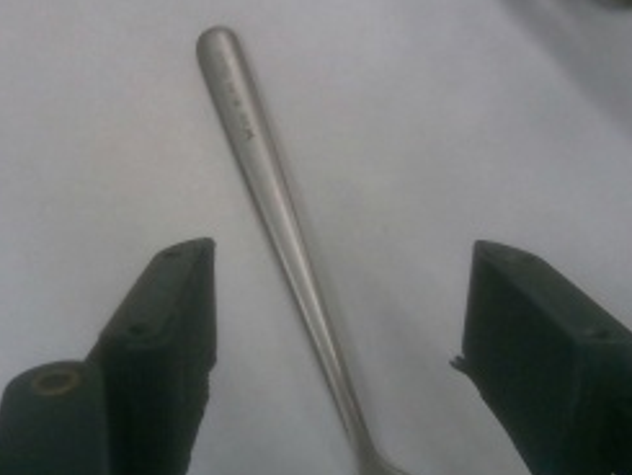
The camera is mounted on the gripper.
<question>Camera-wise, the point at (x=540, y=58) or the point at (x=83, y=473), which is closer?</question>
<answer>The point at (x=83, y=473).</answer>
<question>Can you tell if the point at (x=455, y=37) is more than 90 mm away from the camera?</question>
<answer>Yep.</answer>
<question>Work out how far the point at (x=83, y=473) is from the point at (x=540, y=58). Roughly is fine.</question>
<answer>155 mm.</answer>
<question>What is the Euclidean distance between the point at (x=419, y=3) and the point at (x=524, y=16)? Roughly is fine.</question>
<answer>30 mm.</answer>
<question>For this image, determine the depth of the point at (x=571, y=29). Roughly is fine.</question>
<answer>160 mm.</answer>
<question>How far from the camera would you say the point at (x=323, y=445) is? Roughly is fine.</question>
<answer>148 mm.</answer>
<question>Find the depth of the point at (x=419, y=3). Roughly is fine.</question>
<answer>165 mm.</answer>
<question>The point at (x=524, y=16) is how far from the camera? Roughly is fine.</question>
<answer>162 mm.</answer>
